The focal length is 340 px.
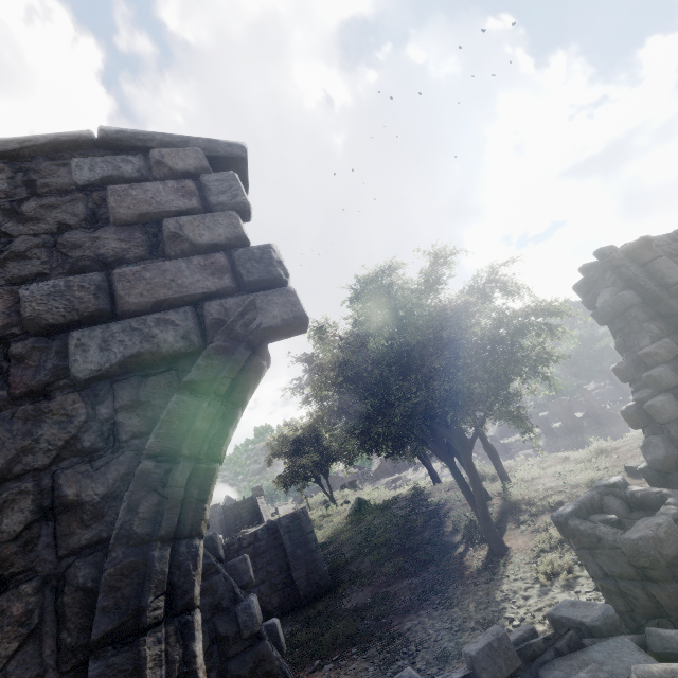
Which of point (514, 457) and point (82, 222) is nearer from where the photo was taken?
point (82, 222)

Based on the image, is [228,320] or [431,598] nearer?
[228,320]

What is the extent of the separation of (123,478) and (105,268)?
1394 millimetres

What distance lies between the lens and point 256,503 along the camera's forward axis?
40375mm

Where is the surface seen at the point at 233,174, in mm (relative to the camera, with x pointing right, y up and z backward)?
(-905, 1414, -2910)

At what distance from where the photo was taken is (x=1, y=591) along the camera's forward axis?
4.52 ft

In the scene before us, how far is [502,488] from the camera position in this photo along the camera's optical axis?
14906 millimetres

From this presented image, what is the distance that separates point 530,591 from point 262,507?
31.9 m

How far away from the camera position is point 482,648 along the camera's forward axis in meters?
3.82

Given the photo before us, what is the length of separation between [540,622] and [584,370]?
2443 inches

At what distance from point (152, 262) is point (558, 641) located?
19.4 ft

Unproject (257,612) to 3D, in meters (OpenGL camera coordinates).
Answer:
(-0.96, -3.26, -4.04)

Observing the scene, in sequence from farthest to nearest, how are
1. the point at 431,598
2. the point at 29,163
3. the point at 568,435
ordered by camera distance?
the point at 568,435 → the point at 431,598 → the point at 29,163

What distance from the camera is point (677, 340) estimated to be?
6.94 meters

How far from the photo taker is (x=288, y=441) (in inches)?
1196

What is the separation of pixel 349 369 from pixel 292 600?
382 inches

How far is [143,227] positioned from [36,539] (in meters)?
1.98

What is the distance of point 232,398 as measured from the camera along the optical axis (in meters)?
2.03

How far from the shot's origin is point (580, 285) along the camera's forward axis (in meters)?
8.59

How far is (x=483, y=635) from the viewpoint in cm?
400

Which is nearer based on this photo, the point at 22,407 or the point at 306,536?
the point at 22,407

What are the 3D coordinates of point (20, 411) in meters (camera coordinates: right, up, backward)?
(-1.63, -0.37, -1.73)

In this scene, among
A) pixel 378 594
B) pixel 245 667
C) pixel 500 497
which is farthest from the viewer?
pixel 500 497
